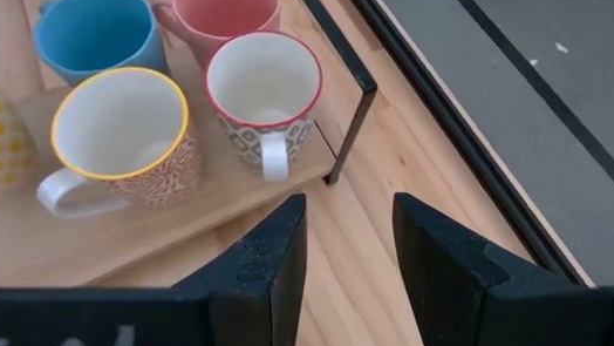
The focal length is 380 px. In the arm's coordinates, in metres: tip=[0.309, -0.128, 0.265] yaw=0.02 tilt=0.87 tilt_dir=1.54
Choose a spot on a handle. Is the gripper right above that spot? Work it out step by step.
Handle: at (275, 162)
Going straight down, the gripper lands at: (310, 306)
Offset right in the picture ~ -0.031 m
Offset up in the picture ~ 0.077 m
Picture right, in the arm's axes = (cos(yaw), sin(yaw)) = (cos(0.02), sin(0.02)) = (1.000, 0.020)
Picture up, in the arm's axes = (-sin(yaw), cos(yaw)) = (-0.020, 1.000)
Move = offset right * picture right + offset up * picture up = -0.031 * (1.000, 0.020) + 0.077 * (-0.020, 1.000) = (-0.033, 0.076) m
Target = tip + move = (0.309, -0.128) + (-0.033, 0.076) = (0.276, -0.052) m
Length of the move = sqrt((-0.033)**2 + 0.076**2) = 0.083 m
Lined up (within 0.02 m)? 0.083 >= 0.02, so no
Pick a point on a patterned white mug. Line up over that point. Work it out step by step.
Patterned white mug: at (265, 79)
Going straight down, the gripper lands at: (310, 306)
Offset right in the picture ~ -0.046 m
Offset up in the picture ~ 0.156 m
Picture right, in the arm's axes = (cos(yaw), sin(yaw)) = (cos(0.02), sin(0.02)) = (1.000, 0.020)
Picture up, in the arm's axes = (-sin(yaw), cos(yaw)) = (-0.020, 1.000)
Move = offset right * picture right + offset up * picture up = -0.046 * (1.000, 0.020) + 0.156 * (-0.020, 1.000) = (-0.049, 0.155) m
Target = tip + move = (0.309, -0.128) + (-0.049, 0.155) = (0.260, 0.027) m
Length of the move = sqrt((-0.049)**2 + 0.155**2) = 0.163 m
Lined up to begin with (within 0.02 m)? 0.163 >= 0.02, so no
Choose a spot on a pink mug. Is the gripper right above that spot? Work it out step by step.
Pink mug: at (223, 0)
Going straight down, the gripper lands at: (310, 306)
Offset right in the picture ~ -0.091 m
Offset up in the picture ~ 0.247 m
Picture right, in the arm's axes = (cos(yaw), sin(yaw)) = (cos(0.02), sin(0.02)) = (1.000, 0.020)
Picture up, in the arm's axes = (-sin(yaw), cos(yaw)) = (-0.020, 1.000)
Move = offset right * picture right + offset up * picture up = -0.091 * (1.000, 0.020) + 0.247 * (-0.020, 1.000) = (-0.096, 0.245) m
Target = tip + move = (0.309, -0.128) + (-0.096, 0.245) = (0.213, 0.117) m
Length of the move = sqrt((-0.096)**2 + 0.245**2) = 0.263 m
Lined up (within 0.02 m)? 0.263 >= 0.02, so no
